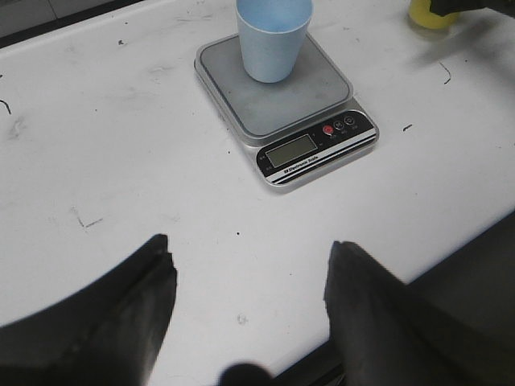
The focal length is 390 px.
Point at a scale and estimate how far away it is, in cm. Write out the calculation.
Location: (301, 126)
Edge pixels: (233, 131), (336, 67)
Size in the image = √((336 − 233)² + (131 − 67)²) = 121 px
True size ≈ 14.4 cm
Distance = focal length × true size / size in the image = 390 × 14.4 / 121 = 46.4 cm
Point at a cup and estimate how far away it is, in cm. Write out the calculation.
Location: (274, 43)
Edge pixels: (240, 41), (302, 41)
Size in the image = 302 − 240 = 62 px
True size ≈ 6.3 cm
Distance = focal length × true size / size in the image = 390 × 6.3 / 62 = 39.6 cm
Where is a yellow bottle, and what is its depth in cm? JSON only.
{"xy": [421, 15], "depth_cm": 51.7}
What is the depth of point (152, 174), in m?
0.423
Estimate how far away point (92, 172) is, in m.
0.421
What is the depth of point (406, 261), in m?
0.390
